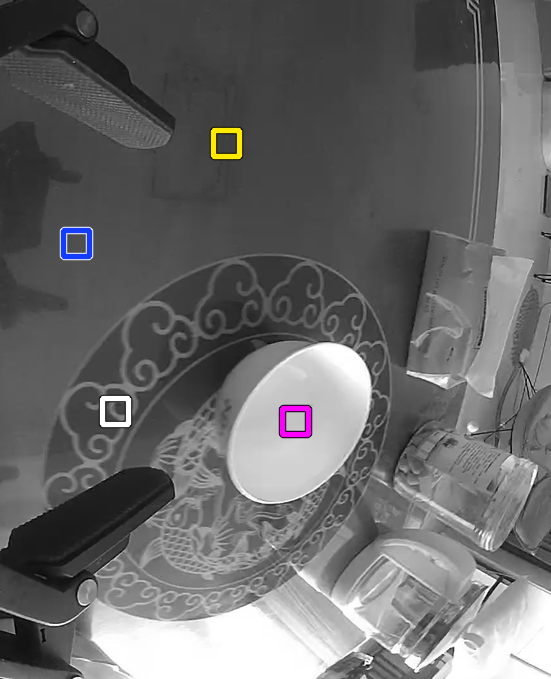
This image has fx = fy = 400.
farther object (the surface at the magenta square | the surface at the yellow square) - The surface at the magenta square.
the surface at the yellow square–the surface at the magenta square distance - 19.2 cm.
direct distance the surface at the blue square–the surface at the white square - 10.2 cm.
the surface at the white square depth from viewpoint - 22.3 cm.
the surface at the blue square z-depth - 18.2 cm.
